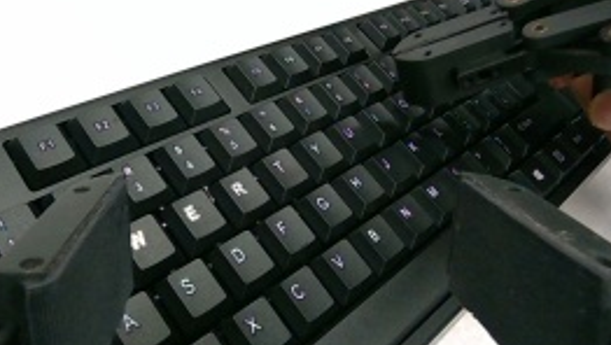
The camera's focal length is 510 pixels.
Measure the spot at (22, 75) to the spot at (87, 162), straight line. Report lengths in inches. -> 2.3 inches
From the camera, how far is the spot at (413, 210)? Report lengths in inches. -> 7.5 inches
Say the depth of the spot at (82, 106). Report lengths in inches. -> 6.2 inches
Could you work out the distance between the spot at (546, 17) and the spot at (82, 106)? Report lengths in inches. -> 6.8 inches
